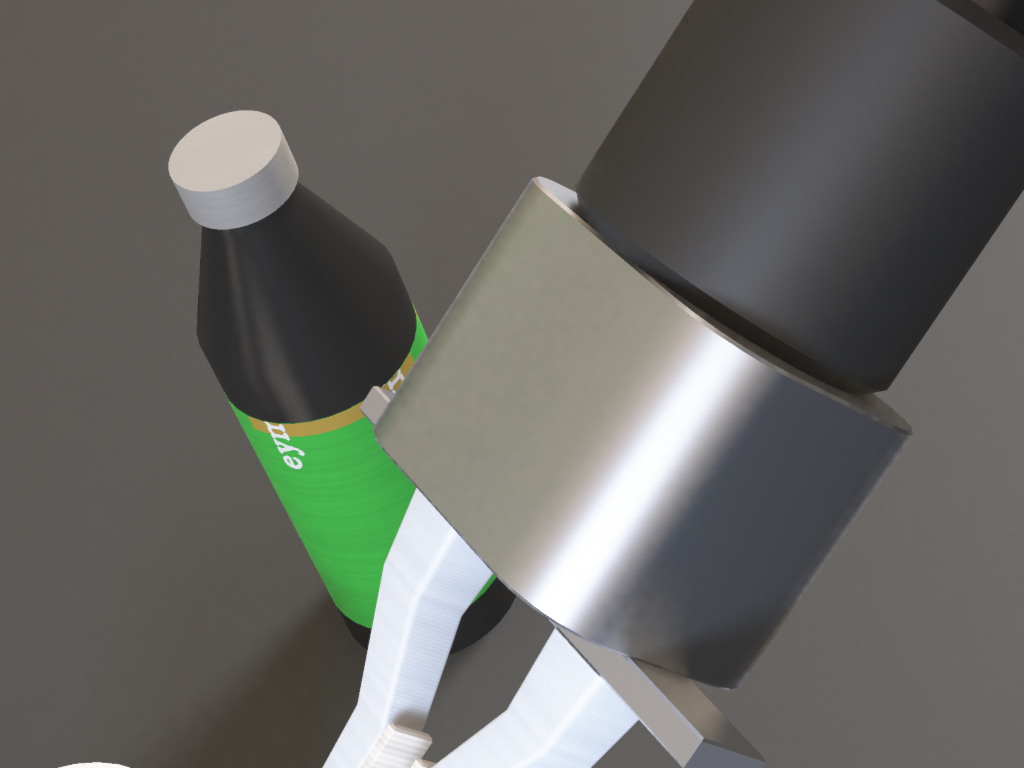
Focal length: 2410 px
what depth is the bottle at <307, 353> at
No need to be exact. Reply in plain English. -> Close to 62 cm.
Say the depth of the spot at <322, 362>. No need to be exact. Reply in plain English. -> 62 cm from the camera.
Camera-to-spot at <344, 498> range? No need to be exact. Reply in plain English. -> It's about 65 cm away.
Which has the lower depth value, the spot at <865, 20> or the spot at <316, 217>? Reply in plain English. -> The spot at <865, 20>, it seems.
